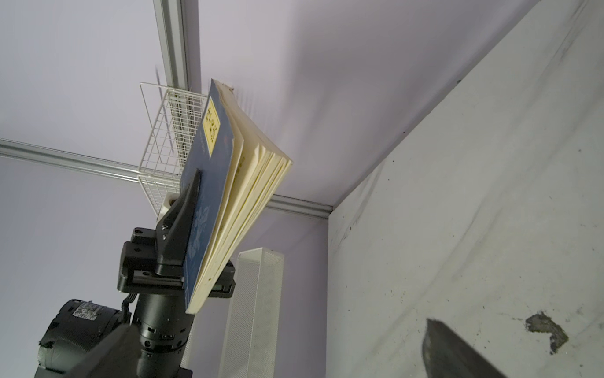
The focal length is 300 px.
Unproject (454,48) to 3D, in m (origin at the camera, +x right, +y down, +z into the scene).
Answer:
(0.201, -0.176, 0.403)

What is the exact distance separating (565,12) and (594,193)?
15.6cm

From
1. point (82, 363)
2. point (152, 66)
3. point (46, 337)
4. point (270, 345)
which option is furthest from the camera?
point (270, 345)

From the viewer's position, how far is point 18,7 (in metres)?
0.362

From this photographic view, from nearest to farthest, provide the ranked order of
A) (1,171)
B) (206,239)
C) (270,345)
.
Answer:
(206,239)
(270,345)
(1,171)

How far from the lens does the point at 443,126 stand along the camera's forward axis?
1.368 feet

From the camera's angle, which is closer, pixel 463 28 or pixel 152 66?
pixel 463 28

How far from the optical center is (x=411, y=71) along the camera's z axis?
0.439 metres

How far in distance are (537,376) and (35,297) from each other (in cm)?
85.4

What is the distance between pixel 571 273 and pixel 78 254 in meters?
0.850

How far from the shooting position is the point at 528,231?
28.5 centimetres

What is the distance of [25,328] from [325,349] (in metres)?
0.667

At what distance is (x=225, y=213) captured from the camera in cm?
19.6

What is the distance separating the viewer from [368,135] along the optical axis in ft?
1.893

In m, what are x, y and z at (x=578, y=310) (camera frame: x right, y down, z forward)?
(0.201, 0.082, 0.242)

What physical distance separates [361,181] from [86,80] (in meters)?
0.592

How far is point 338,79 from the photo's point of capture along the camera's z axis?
1.501ft

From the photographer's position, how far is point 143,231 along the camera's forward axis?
28.7cm

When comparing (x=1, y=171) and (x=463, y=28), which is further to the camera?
(x=1, y=171)

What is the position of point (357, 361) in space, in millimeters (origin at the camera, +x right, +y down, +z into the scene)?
(95, 284, 559)

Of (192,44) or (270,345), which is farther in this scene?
(270,345)

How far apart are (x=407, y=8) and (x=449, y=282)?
307mm

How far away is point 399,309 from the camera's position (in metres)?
0.454
